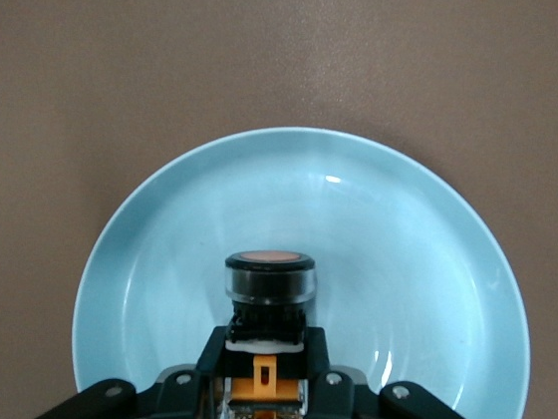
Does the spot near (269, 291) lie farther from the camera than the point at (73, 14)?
No.

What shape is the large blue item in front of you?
Round, like a disc

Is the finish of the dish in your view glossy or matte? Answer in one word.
Glossy

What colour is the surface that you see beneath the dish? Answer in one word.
Brown

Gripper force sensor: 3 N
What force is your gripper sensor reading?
3 N

